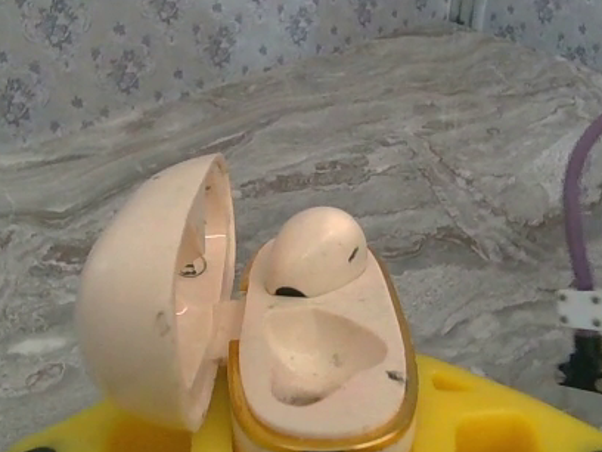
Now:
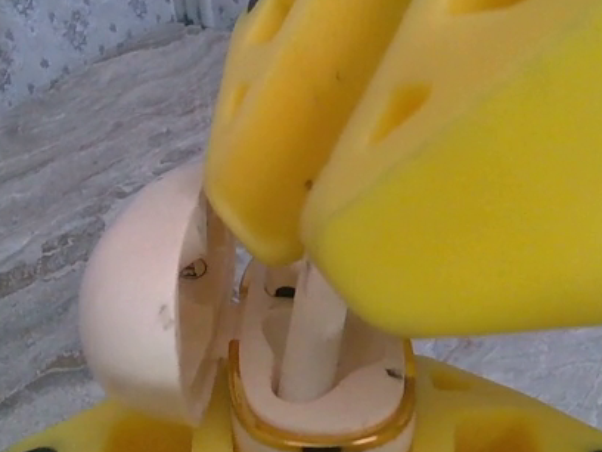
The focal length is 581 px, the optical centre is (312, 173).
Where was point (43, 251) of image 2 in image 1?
[316, 169]
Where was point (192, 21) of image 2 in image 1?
[463, 22]
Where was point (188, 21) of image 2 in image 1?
[459, 21]
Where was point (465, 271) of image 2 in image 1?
out of view
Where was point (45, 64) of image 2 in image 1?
[334, 31]
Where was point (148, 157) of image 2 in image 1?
[411, 121]
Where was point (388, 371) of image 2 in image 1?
moved
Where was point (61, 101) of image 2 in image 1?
[342, 62]
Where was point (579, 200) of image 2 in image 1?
out of view
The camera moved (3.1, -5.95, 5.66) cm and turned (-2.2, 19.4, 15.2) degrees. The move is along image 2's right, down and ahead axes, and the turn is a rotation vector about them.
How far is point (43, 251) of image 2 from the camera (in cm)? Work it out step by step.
Match in image 1: (316, 169)
Lens distortion: small
Corrected for the turn = (316, 169) rotated by (2.2, -19.4, -15.2) degrees = (110, 172)
Shift in y = 172 - 251 = -79 px
Pixels from centre = 172 - 173 = -1 px
Depth = (focal length · move down - pixels from centre · move ahead) / shift = (581 · (-5.95) - (-1) · 5.66) / (-79) = (-3456.95 - (-5.66)) / (-79) = -3451.29 / (-79) = 43.7 cm
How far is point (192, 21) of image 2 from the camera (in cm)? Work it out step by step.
Match in image 1: (463, 22)
Lens distortion: small
Corrected for the turn = (463, 22) rotated by (2.2, -19.4, -15.2) degrees = (218, -7)
Shift in y = -7 - 21 = -28 px
Pixels from centre = -7 - 173 = -180 px
Depth = (focal length · move down - pixels from centre · move ahead) / shift = (581 · (-5.95) - (-180) · 5.66) / (-28) = (-3456.95 - (-1018.8)) / (-28) = -2438.15 / (-28) = 87.1 cm
